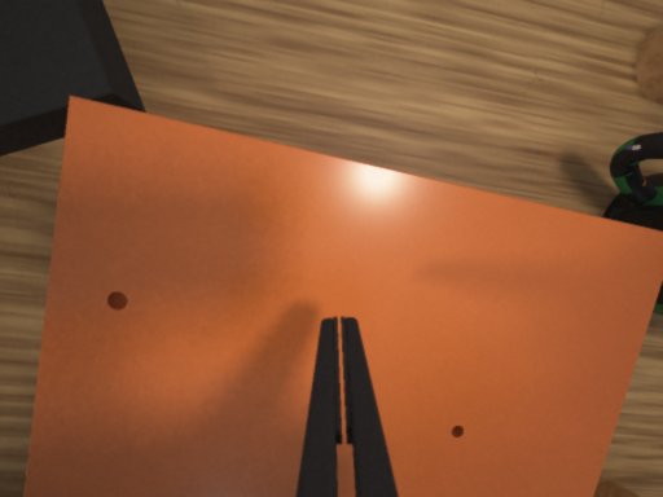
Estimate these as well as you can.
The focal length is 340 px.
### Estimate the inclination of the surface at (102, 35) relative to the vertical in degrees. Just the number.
0

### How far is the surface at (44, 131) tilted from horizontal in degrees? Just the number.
90

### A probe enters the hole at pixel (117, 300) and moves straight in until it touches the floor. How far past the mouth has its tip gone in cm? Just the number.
0.4

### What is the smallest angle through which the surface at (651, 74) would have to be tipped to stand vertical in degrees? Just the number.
0

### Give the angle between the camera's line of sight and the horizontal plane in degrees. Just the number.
80

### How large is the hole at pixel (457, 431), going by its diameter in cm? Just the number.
0.5

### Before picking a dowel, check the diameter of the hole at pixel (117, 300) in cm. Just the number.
0.6

